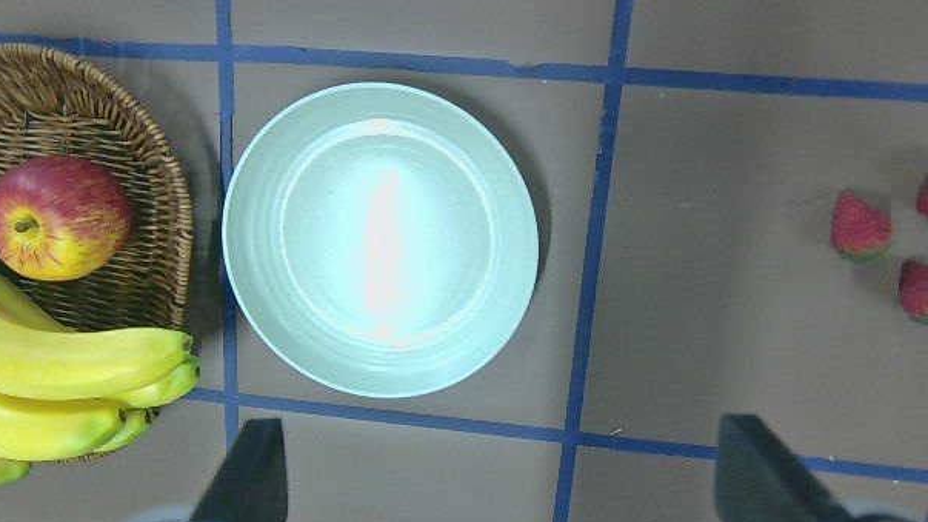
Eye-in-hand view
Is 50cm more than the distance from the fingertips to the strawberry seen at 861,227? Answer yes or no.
yes

